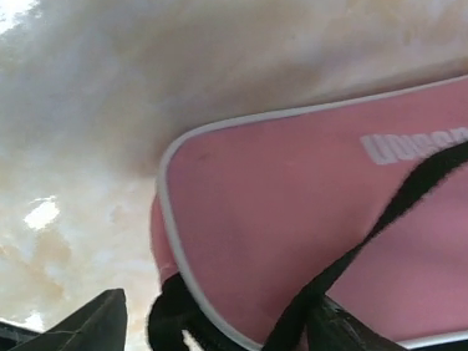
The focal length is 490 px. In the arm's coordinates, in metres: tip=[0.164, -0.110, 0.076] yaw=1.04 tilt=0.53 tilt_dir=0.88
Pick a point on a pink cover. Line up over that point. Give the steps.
Pink cover: pixel (266, 196)
Where the gripper would land: (213, 306)
Error right in the picture: about 0.035 m
Error up in the picture: about 0.008 m
Picture right, in the arm's axes = (cos(yaw), sin(yaw)) = (cos(1.04), sin(1.04)) = (0.506, 0.862)
Picture up, in the arm's axes = (-sin(yaw), cos(yaw)) = (-0.862, 0.506)
Move = error right * picture right + error up * picture up = 0.035 * (0.506, 0.862) + 0.008 * (-0.862, 0.506) = (0.011, 0.034) m
Target = tip + move = (0.164, -0.110) + (0.011, 0.034) = (0.175, -0.076) m
Length of the move = sqrt(0.011^2 + 0.034^2) = 0.036 m
Lined up to begin with (within 0.02 m)? 0.036 >= 0.02, so no
